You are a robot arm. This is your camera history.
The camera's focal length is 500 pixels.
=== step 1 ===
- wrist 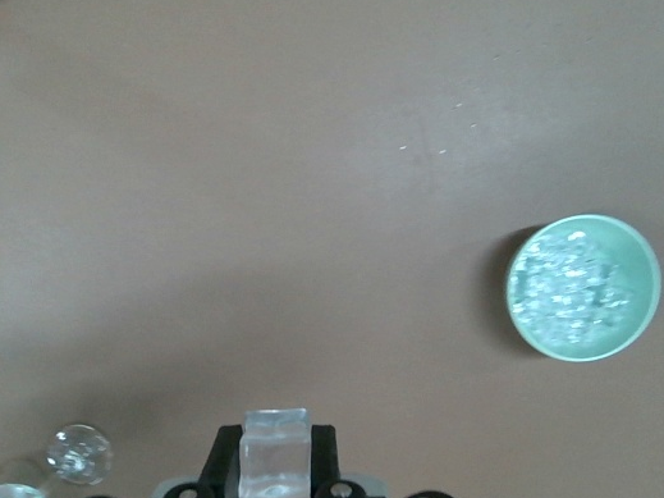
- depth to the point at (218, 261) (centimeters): 50.2
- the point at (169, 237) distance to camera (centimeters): 49.9
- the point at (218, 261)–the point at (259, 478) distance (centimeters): 38.3
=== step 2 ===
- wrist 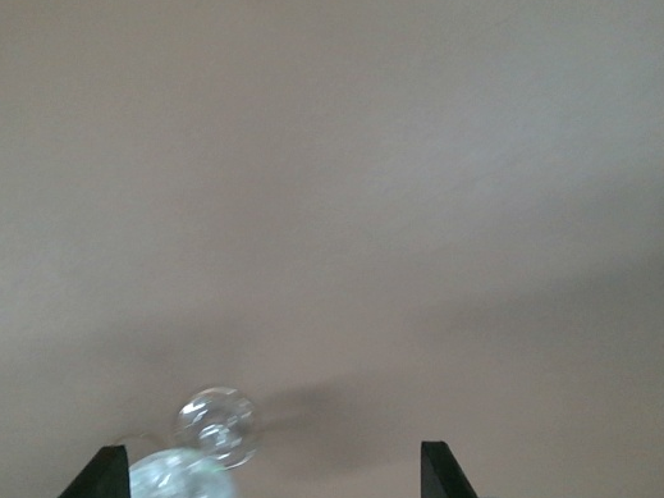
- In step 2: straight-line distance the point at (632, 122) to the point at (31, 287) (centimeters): 50.8
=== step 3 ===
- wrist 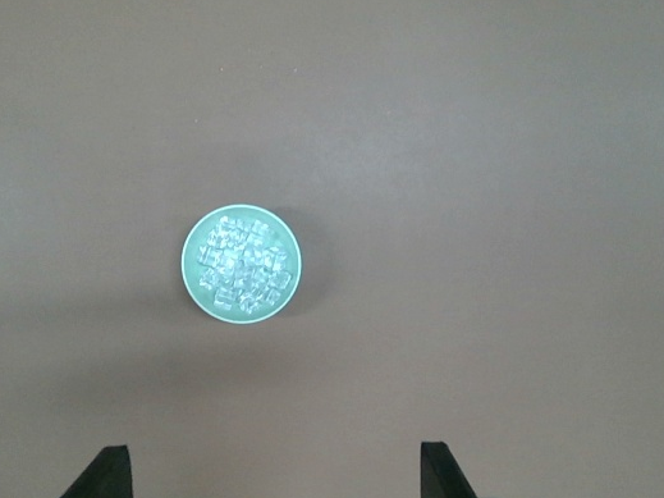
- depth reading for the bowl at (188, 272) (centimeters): 56.2
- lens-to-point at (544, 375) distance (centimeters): 64.8
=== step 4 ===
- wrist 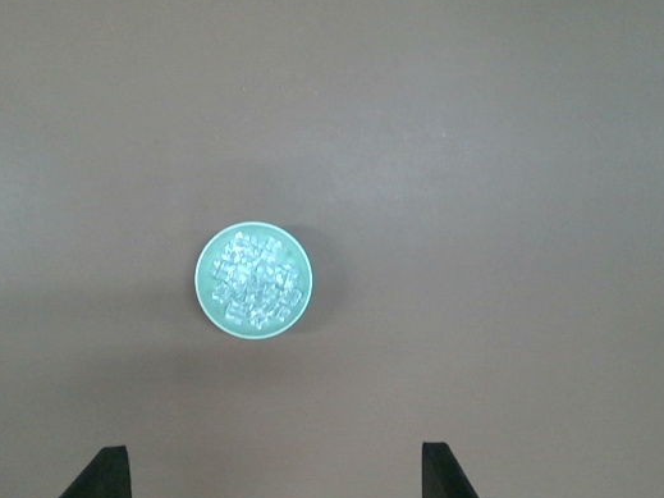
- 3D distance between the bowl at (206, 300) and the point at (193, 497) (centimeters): 27.5
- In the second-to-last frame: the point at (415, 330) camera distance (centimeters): 62.9
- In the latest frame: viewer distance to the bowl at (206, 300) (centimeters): 57.6
